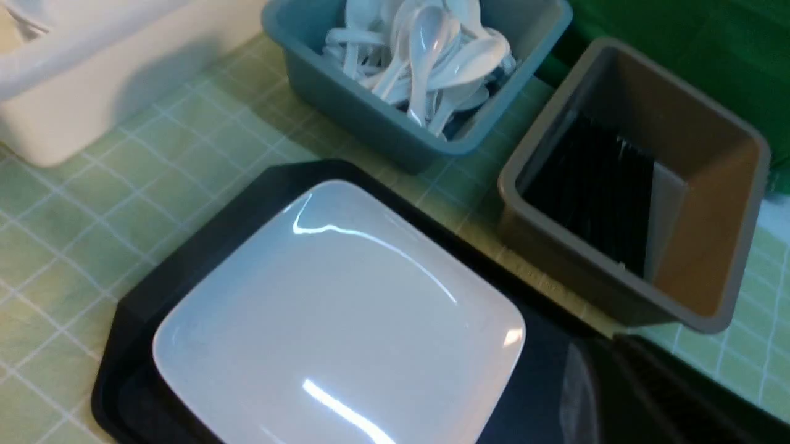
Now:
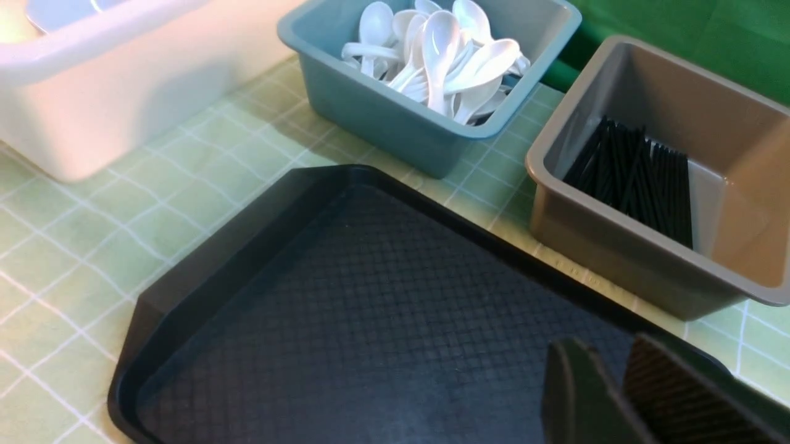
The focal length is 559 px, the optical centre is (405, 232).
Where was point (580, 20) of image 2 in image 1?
[571, 19]
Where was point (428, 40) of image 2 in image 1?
[415, 33]
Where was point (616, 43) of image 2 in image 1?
[604, 47]
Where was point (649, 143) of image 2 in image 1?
[620, 143]
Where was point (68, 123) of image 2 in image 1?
[43, 119]
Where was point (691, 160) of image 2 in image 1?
[657, 163]
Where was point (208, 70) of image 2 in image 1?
[186, 52]
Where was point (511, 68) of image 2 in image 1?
[496, 67]
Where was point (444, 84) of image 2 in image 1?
[428, 81]
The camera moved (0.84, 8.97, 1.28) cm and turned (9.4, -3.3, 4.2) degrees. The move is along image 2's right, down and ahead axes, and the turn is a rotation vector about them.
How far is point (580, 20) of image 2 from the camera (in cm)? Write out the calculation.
Match in image 1: (571, 19)
Lens distortion: small
Corrected for the turn = (571, 19) rotated by (-9.4, 3.3, -4.2) degrees = (585, 104)
Shift in y = 104 − 20 = 84 px
Pixels from centre = 104 − 232 = -128 px
Depth = (focal length × move down − pixels from centre × move ahead) ÷ shift = (559 × 8.97 − (-128) × 1.28) ÷ 84 = (5014.23 − (-163.84)) ÷ 84 = 5178.07 ÷ 84 = 61.6 cm
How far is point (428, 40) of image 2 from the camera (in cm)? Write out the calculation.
Match in image 1: (415, 33)
Lens distortion: small
Corrected for the turn = (415, 33) rotated by (-9.4, 3.3, -4.2) degrees = (435, 130)
Shift in y = 130 − 40 = 90 px
Pixels from centre = 130 − 232 = -102 px
Depth = (focal length × move down − pixels from centre × move ahead) ÷ shift = (559 × 8.97 − (-102) × 1.28) ÷ 90 = (5014.23 − (-130.56)) ÷ 90 = 5144.79 ÷ 90 = 57.2 cm
